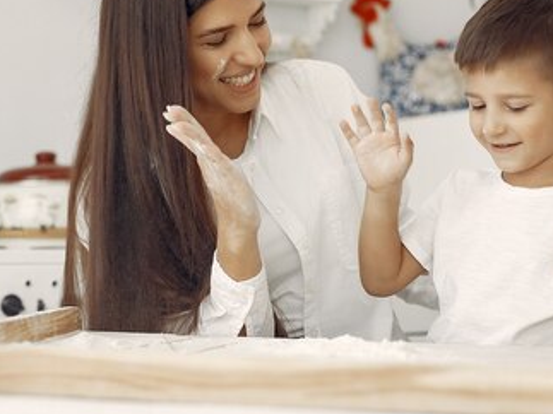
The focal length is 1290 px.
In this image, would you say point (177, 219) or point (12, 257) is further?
point (12, 257)

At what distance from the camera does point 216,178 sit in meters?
1.56

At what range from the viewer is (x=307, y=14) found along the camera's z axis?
3519 millimetres

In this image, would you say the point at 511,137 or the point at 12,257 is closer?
the point at 511,137

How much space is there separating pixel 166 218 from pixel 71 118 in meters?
1.41

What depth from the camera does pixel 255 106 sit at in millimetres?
2027

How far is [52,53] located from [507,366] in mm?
2444

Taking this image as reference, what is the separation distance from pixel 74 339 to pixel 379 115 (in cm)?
49

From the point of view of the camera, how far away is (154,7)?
1.90 meters

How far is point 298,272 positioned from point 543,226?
49 centimetres

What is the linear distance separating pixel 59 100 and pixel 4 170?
228 millimetres

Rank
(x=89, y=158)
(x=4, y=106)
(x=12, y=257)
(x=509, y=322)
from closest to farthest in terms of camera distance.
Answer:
(x=509, y=322), (x=89, y=158), (x=12, y=257), (x=4, y=106)

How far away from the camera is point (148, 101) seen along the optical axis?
1.89 m

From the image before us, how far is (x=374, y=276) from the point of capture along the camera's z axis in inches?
69.6

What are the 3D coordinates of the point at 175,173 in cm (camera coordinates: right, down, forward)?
(-15, -5, 185)

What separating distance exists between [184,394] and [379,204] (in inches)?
32.0

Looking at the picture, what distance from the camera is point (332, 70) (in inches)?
85.4

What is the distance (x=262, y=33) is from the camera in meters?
1.97

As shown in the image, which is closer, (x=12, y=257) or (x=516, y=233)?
(x=516, y=233)

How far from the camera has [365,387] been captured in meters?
0.88

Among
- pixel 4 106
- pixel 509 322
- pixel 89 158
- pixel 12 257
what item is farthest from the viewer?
pixel 4 106

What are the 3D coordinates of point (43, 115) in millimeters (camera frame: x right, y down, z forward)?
(-578, -227, 3160)

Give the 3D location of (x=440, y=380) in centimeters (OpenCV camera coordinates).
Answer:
(11, 11, 87)
